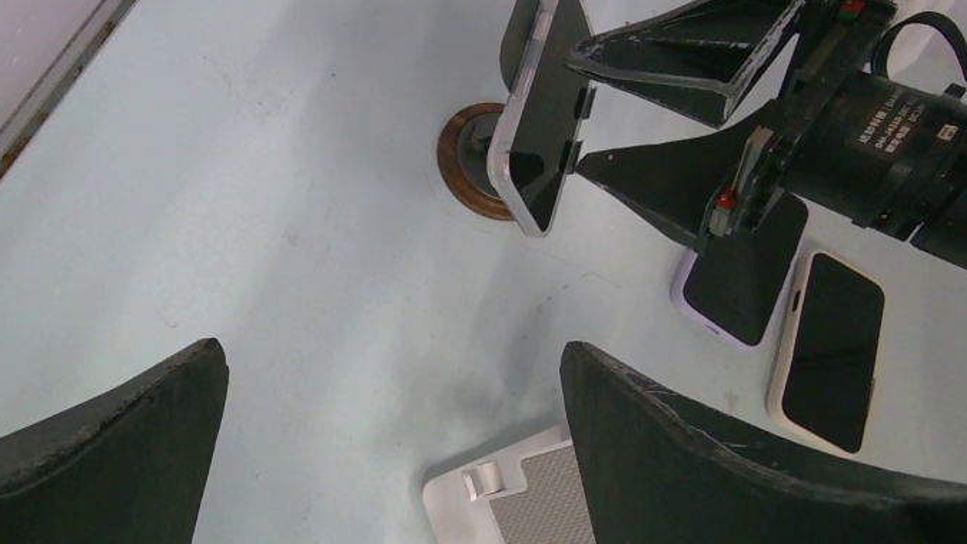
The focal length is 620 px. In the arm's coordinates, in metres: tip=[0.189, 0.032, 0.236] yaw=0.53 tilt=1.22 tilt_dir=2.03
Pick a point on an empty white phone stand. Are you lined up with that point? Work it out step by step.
Empty white phone stand: at (517, 514)
Going straight down, the gripper lands at: (312, 438)
Offset right in the picture ≈ 0.105 m
Offset up in the picture ≈ -0.042 m
Picture right, in the arm's axes = (cos(yaw), sin(yaw)) = (cos(0.53), sin(0.53)) = (0.863, 0.506)
Picture up, in the arm's axes = (-sin(yaw), cos(yaw)) = (-0.506, 0.863)
Move = offset right × picture right + offset up × picture up = 0.105 × (0.863, 0.506) + (-0.042) × (-0.506, 0.863) = (0.112, 0.017) m
Goal = tip + move = (0.189, 0.032) + (0.112, 0.017) = (0.301, 0.049) m
Distance to move = √(0.112² + 0.017²) = 0.113 m
Lined up (within 0.02 m)? 0.113 ≥ 0.02, so no
